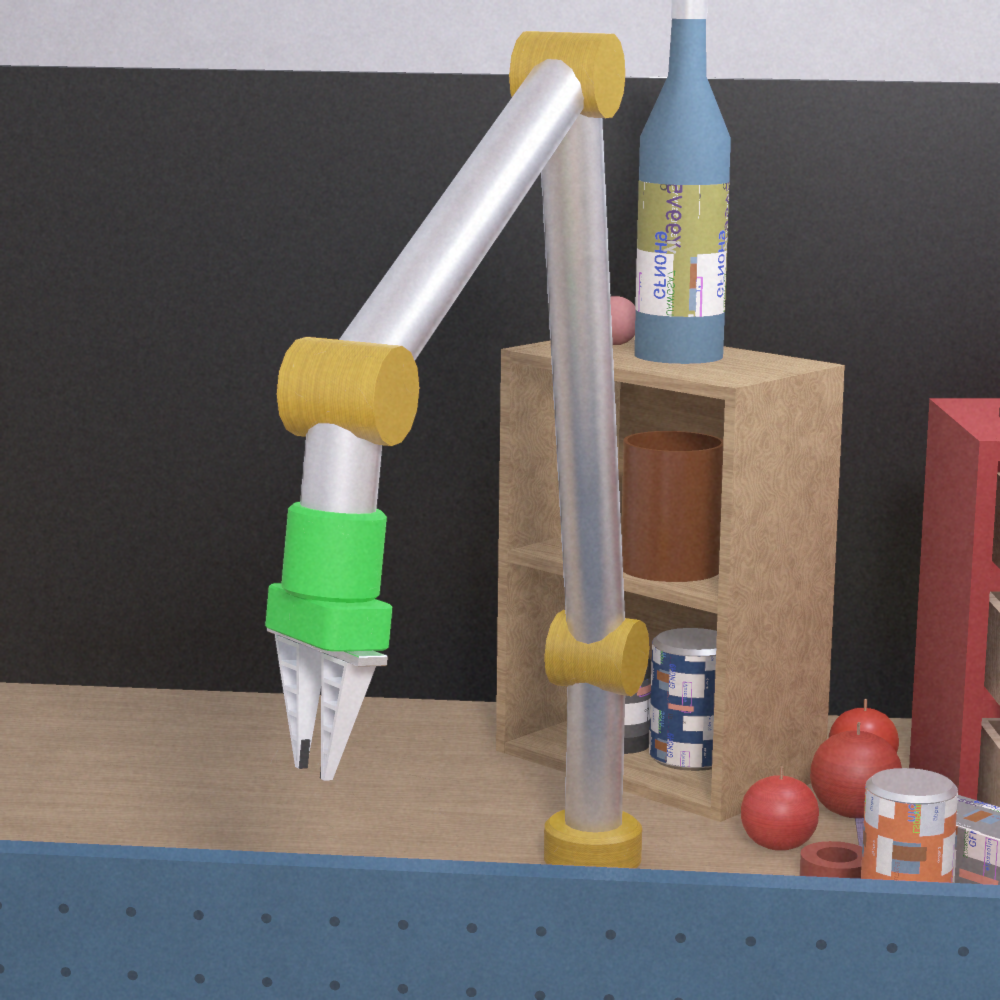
Q: Give me the depth of the mug at (x=671, y=505).
A: 1.98 metres
Q: Is pixel (x=381, y=558) nearer to the camera than pixel (x=935, y=737), or the other way round?
A: pixel (x=381, y=558)
Q: What depth does the camera see the can at (x=683, y=698) at?
A: 2.05 metres
Q: Measure the straight-line distance from the mug at (x=671, y=505) to the bottle at (x=683, y=207).
A: 0.25 metres
Q: What distance is the bottle at (x=683, y=207) from the camera at?
A: 1.97 metres
Q: Is pixel (x=705, y=261) nearer to the camera than pixel (x=905, y=654), or the other way round?
A: pixel (x=705, y=261)
Q: What's the distance to pixel (x=825, y=464) from the camera position?
A: 2.00 metres
